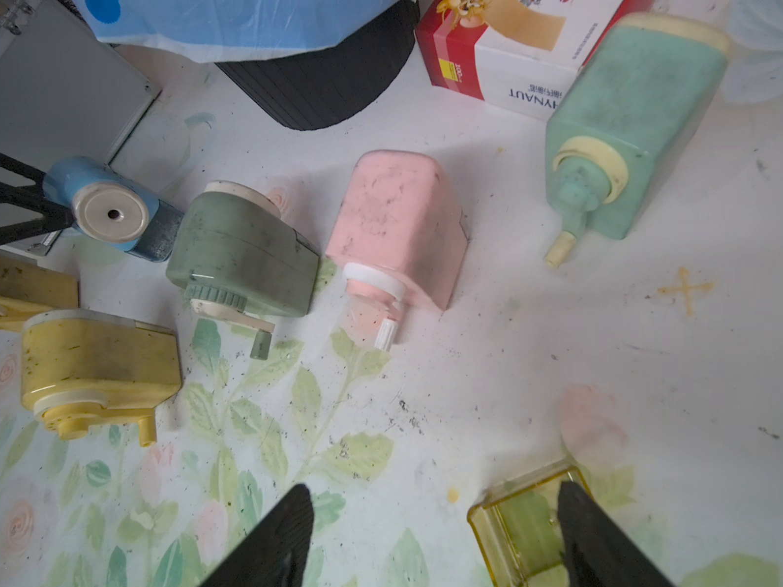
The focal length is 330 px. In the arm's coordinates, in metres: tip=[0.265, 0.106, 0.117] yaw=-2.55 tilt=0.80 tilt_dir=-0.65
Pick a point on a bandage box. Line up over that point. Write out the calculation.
Bandage box: at (505, 52)
Going straight down, the gripper lands at: (495, 453)
Offset right in the picture ≈ 0.025 m
Offset up in the picture ≈ 0.229 m
Picture right, in the arm's axes = (cos(yaw), sin(yaw)) = (cos(-2.55), sin(-2.55)) = (-0.830, -0.558)
Picture up, in the arm's axes = (-sin(yaw), cos(yaw)) = (0.558, -0.830)
Move = offset right × picture right + offset up × picture up = 0.025 × (-0.830, -0.558) + 0.229 × (0.558, -0.830) = (0.107, -0.204) m
New position = tip + move = (0.265, 0.106) + (0.107, -0.204) = (0.372, -0.098) m
Length of the move = √(0.107² + (-0.204)²) = 0.230 m
Already lined up (within 0.02 m)? 0.230 ≥ 0.02, so no
